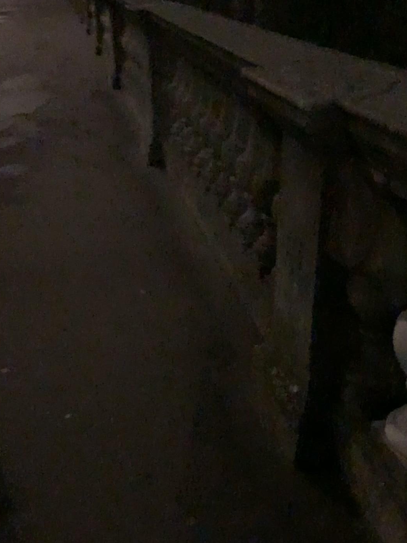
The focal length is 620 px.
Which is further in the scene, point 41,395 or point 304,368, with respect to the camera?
point 41,395

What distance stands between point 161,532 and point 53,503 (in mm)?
331

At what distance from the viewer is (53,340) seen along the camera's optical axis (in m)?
2.53

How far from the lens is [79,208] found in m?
3.92

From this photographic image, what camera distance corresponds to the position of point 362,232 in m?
1.65

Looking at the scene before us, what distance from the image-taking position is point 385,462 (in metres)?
1.59

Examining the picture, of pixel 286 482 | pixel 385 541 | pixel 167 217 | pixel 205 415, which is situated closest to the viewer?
pixel 385 541

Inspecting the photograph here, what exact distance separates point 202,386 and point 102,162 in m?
3.04

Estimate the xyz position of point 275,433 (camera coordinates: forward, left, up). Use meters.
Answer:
(1.96, -0.23, -0.51)

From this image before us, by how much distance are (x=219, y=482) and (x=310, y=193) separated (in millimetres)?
871

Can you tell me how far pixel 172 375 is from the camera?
230 centimetres

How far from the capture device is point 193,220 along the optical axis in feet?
11.9

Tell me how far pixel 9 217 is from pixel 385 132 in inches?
120

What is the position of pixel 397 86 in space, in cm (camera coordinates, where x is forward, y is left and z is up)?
(153, -48, 45)

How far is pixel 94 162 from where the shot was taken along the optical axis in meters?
4.91

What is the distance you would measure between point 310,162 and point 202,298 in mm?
1309

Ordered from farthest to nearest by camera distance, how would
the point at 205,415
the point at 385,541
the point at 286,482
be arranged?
1. the point at 205,415
2. the point at 286,482
3. the point at 385,541

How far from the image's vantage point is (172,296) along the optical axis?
2.85 meters

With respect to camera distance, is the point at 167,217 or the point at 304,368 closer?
the point at 304,368

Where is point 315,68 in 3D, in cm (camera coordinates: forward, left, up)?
(188, -34, 61)

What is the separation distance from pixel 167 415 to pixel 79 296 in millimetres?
975

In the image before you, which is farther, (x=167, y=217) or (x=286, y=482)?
(x=167, y=217)

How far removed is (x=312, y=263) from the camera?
5.58ft
